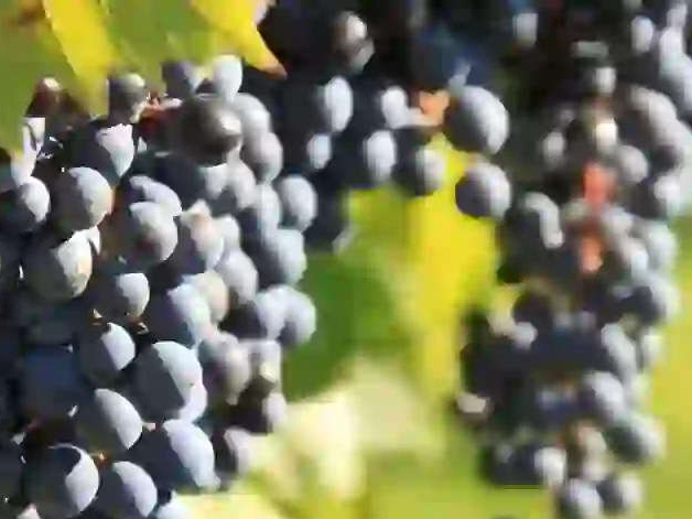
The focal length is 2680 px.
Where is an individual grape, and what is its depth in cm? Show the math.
Pixel: (176, 456)
Edge pixels: (140, 441), (213, 471)
Size in pixels = sqrt((213 - 140)**2 + (471 - 441)**2) = 79 px
Real size ~ 1.3 cm
Distance = focal length * real size / size in pixels = 2680 * 1.3 / 79 = 44.1 cm
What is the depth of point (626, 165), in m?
0.52
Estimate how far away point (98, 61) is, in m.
0.42
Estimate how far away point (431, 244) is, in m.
0.59
